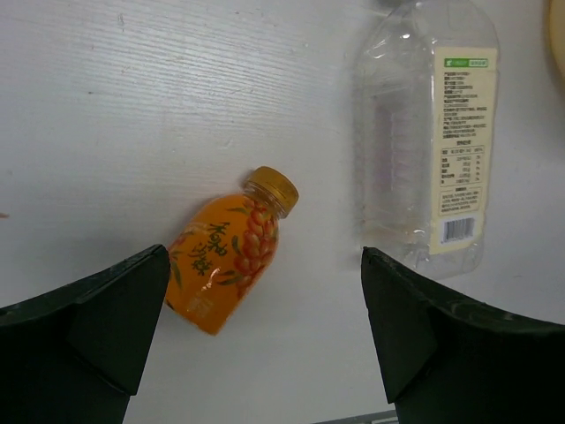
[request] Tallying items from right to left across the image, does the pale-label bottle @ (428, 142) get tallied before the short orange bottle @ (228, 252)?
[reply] yes
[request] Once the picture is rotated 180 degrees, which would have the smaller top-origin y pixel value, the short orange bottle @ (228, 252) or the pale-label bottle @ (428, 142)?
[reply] the short orange bottle
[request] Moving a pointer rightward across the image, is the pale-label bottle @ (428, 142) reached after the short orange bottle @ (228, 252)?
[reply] yes
